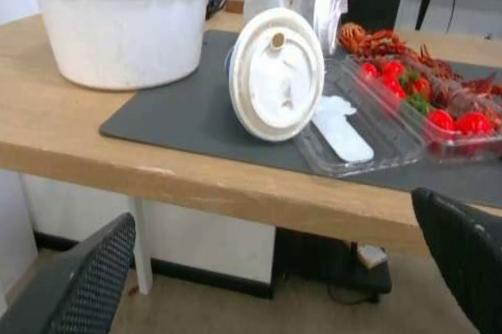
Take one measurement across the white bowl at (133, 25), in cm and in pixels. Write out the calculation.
Physical size ≈ 18.3 cm
Edges: (45, 25), (203, 25)
Size in the image = 203 - 45 = 158 px
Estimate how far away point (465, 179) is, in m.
0.291
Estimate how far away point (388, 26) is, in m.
0.709
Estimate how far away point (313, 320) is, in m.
1.116
